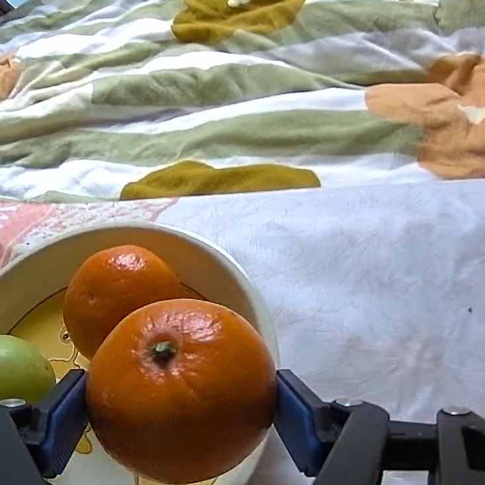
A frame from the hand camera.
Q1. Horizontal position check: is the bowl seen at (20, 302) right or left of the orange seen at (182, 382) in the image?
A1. left

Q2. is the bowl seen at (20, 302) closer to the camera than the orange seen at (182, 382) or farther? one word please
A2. farther

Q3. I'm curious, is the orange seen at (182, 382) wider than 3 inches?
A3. No.

